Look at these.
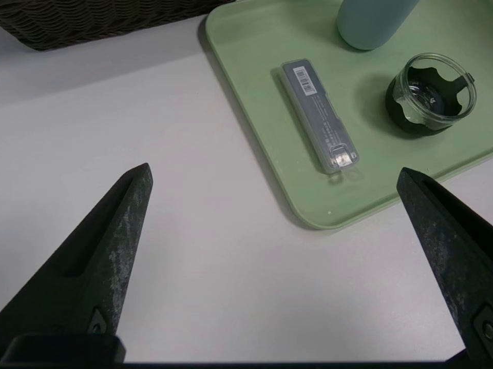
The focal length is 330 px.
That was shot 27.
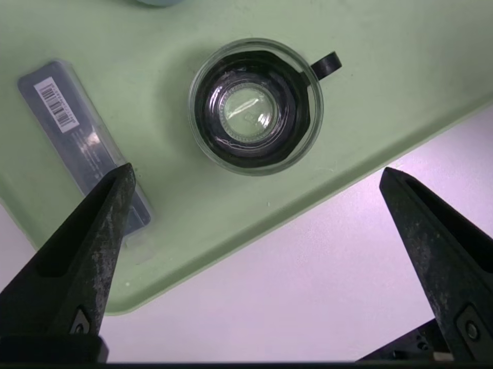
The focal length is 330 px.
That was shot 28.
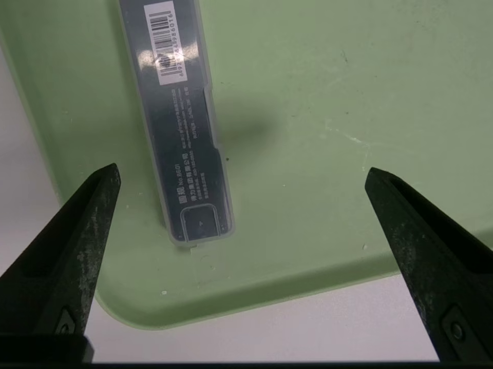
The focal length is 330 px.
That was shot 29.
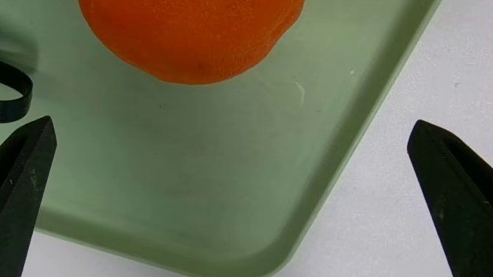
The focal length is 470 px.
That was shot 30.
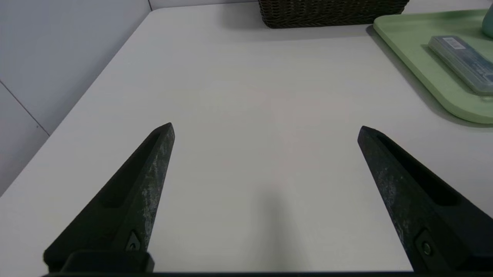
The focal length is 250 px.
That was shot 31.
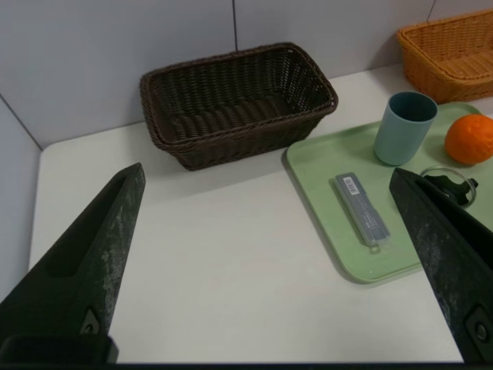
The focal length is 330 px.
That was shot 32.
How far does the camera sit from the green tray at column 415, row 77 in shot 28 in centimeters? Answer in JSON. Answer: {"value_cm": 24.2}
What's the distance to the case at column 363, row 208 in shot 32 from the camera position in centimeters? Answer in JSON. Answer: {"value_cm": 49.0}
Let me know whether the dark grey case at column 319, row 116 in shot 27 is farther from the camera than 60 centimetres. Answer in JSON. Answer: {"value": false}
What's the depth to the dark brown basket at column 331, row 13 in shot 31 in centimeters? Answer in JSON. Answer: {"value_cm": 41.3}
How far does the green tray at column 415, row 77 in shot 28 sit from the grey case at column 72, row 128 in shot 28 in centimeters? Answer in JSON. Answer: {"value_cm": 24.1}
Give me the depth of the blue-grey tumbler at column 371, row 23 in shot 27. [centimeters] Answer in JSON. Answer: {"value_cm": 33.9}
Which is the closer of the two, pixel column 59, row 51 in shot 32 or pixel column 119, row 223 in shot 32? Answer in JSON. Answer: {"value": "pixel column 119, row 223 in shot 32"}
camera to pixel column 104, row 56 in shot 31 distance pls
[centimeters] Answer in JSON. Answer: {"value_cm": 40.4}
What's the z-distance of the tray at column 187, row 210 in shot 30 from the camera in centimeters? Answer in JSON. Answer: {"value_cm": 24.1}
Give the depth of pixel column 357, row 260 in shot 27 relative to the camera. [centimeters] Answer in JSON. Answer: {"value_cm": 30.2}
